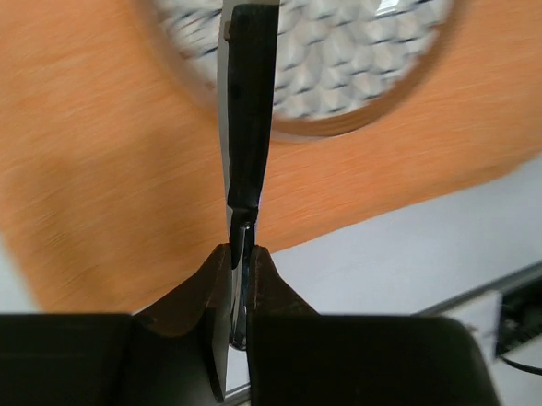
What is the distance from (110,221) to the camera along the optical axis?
0.766ft

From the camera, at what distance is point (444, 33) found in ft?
0.786

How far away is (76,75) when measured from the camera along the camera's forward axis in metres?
0.203

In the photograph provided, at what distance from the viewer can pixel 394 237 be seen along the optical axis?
1.121 ft

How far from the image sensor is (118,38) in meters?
0.204

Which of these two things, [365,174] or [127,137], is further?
[365,174]

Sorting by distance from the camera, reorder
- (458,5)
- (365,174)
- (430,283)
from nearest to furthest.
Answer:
(458,5)
(365,174)
(430,283)

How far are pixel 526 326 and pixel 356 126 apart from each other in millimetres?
416

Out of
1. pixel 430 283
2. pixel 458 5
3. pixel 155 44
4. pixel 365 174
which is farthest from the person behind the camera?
pixel 430 283

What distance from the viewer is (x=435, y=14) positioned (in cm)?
24.0

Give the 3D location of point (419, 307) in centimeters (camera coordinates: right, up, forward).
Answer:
(16.1, -11.3, 39.3)

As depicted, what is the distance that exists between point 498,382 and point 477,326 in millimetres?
484

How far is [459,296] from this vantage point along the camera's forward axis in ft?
1.342

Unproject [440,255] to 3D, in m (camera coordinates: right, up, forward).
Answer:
(0.172, -0.054, 0.372)

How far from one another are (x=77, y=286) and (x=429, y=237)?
1.014 ft

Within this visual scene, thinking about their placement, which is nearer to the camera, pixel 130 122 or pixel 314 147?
pixel 130 122

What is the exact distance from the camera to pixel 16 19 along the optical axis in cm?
18.3

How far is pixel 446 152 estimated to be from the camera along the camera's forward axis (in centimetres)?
30.5

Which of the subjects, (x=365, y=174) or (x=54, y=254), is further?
(x=365, y=174)

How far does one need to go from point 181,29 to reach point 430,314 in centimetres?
37.4

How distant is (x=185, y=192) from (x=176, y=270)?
0.194ft

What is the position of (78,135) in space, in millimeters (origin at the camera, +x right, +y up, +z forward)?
(-116, 40, 213)

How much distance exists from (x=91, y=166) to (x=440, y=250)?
0.327 metres
